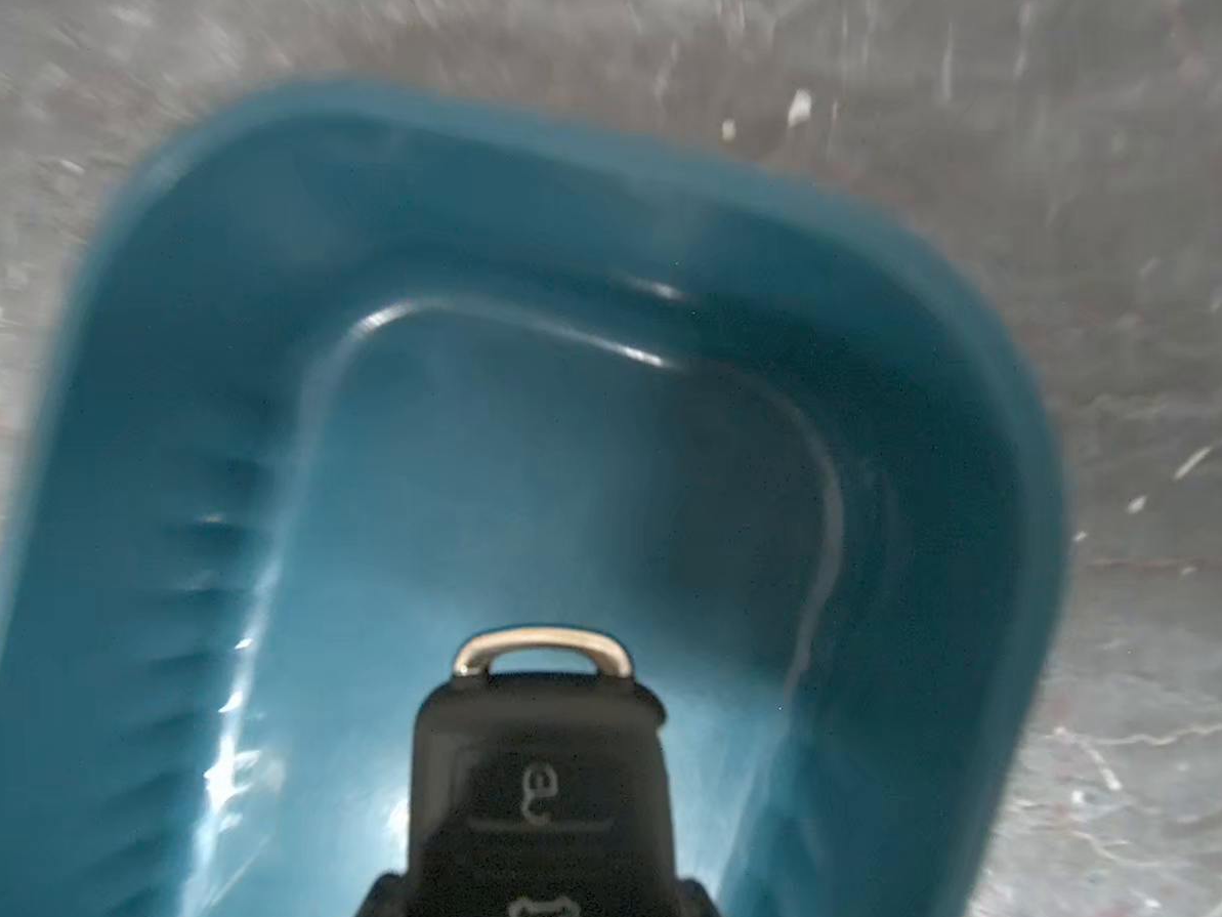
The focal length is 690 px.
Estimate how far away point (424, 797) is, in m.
0.08
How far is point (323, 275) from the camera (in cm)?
16.4
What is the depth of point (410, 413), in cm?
18.0
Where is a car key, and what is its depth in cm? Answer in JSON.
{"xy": [542, 849], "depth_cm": 7.9}
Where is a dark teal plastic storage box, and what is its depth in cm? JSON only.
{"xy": [474, 371], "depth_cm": 17.6}
